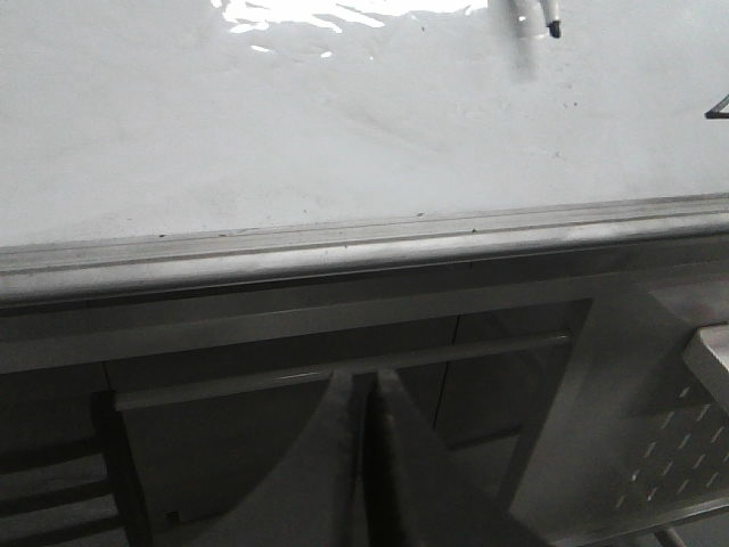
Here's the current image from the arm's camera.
[request] How far into the scene is the surface at x=163, y=192, counting from the camera?
[reply] 21.5 cm.
[request] The surface at x=218, y=30 — depth?
[reply] 22.5 cm.
[request] Can you measure the surface at x=401, y=369 to the surface at x=218, y=30?
[reply] 19.4 cm.
[request] Next: the surface at x=27, y=343 or the surface at x=695, y=145, which is closer to the camera?
[reply] The surface at x=27, y=343.
